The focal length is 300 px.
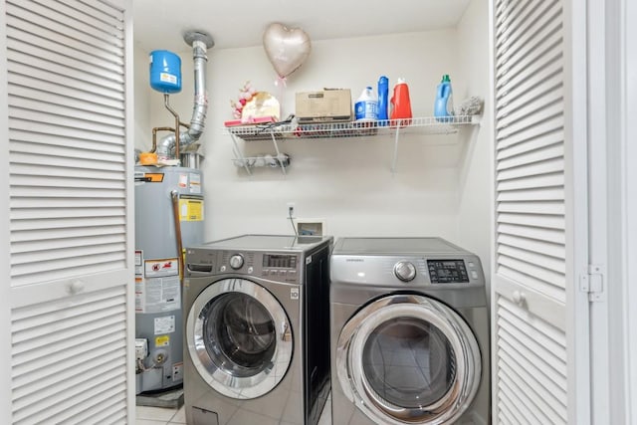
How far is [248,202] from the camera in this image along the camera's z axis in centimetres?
248

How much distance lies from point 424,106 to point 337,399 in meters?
1.99

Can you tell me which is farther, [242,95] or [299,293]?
[242,95]

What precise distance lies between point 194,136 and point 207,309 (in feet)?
4.43

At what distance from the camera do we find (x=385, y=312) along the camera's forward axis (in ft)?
4.54

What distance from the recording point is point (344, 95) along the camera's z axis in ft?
6.38

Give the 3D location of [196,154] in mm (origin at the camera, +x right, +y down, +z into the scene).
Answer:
(-968, -458, 2395)

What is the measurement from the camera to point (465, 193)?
206cm

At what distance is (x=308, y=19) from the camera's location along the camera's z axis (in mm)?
2107

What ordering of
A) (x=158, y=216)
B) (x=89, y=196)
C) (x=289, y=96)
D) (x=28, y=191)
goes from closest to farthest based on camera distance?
(x=28, y=191) < (x=89, y=196) < (x=158, y=216) < (x=289, y=96)

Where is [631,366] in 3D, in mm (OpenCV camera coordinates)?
(694, 342, 668)

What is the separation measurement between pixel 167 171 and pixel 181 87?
802 millimetres

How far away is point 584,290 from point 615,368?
19cm

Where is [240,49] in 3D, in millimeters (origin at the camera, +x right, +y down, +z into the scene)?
(-641, -1340, 2475)

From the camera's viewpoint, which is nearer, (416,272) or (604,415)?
(604,415)

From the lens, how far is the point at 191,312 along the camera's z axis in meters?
1.61

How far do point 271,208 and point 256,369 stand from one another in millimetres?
1225

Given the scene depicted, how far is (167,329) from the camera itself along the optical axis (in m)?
1.94

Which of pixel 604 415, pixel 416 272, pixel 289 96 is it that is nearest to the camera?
pixel 604 415

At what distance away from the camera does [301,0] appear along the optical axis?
191cm

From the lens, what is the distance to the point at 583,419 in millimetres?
700

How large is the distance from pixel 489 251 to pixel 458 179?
72 centimetres

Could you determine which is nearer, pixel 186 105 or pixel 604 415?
pixel 604 415
